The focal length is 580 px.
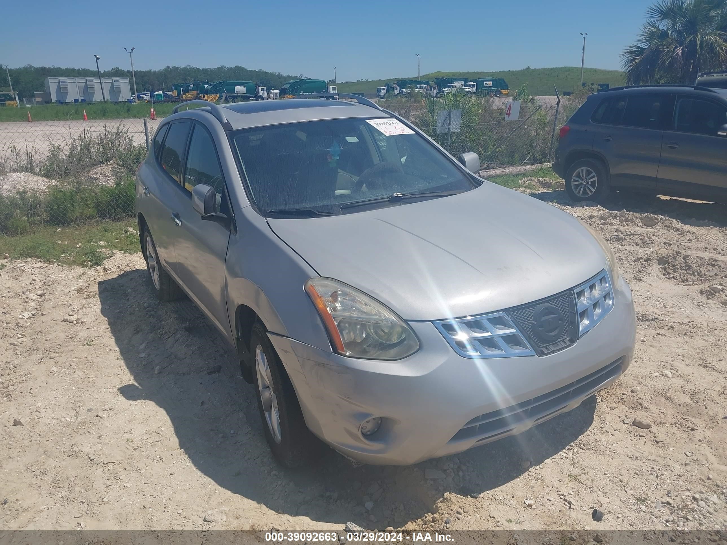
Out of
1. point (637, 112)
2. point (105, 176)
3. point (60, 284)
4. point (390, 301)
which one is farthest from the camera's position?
point (105, 176)

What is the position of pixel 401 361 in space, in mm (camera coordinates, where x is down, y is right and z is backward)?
(377, 162, -2473)

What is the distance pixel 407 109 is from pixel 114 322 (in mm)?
10626

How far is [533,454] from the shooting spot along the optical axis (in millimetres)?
3145

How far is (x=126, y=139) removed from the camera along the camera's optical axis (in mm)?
11430

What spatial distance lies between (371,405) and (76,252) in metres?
6.17

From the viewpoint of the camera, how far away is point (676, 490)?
2803mm

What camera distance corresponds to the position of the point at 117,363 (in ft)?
15.1

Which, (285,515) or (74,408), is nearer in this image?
(285,515)

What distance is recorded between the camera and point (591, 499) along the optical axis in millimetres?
2801

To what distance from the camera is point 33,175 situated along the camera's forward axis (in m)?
10.9

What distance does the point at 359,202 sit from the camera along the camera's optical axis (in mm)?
3562

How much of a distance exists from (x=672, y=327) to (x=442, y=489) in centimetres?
267

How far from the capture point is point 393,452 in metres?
2.54

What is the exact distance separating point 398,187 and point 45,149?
1658 cm

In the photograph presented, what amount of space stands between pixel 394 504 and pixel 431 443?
21.3 inches

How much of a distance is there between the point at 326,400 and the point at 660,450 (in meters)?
1.86

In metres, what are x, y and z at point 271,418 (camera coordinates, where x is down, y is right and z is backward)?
(0.79, -0.50, -3.15)

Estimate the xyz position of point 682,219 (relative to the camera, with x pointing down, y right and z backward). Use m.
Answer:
(-0.75, 4.53, -8.28)

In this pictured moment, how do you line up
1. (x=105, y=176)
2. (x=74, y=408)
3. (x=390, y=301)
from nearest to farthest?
(x=390, y=301) < (x=74, y=408) < (x=105, y=176)

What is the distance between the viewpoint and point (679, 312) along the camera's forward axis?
484cm

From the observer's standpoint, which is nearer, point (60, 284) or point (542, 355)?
point (542, 355)

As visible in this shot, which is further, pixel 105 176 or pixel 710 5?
pixel 710 5
